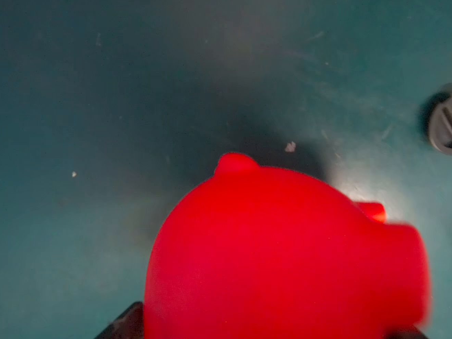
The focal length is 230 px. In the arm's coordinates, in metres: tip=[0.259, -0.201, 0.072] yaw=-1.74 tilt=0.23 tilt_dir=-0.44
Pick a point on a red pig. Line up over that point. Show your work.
Red pig: pixel (280, 257)
Spot straight below the gripper: (251, 220)
Offset right in the image: about 0.007 m
Offset up in the image: about 0.026 m, after correcting for the viewing angle (in raw pixels, the point is below the landing spot)
Image right, in the arm's axes = (cos(yaw), sin(yaw)) = (cos(-1.74), sin(-1.74)) = (-0.168, -0.986)
Image up, in the arm's axes = (-sin(yaw), cos(yaw)) = (0.986, -0.168)
Move = offset right * image right + offset up * image up = 0.007 * (-0.168, -0.986) + 0.026 * (0.986, -0.168) = (0.024, -0.011) m
Target = tip + move = (0.259, -0.201) + (0.024, -0.011) = (0.283, -0.212) m
Distance to move = sqrt(0.024^2 + (-0.011)^2) = 0.026 m
Already lined up (within 0.02 m)? 0.026 >= 0.02, so no
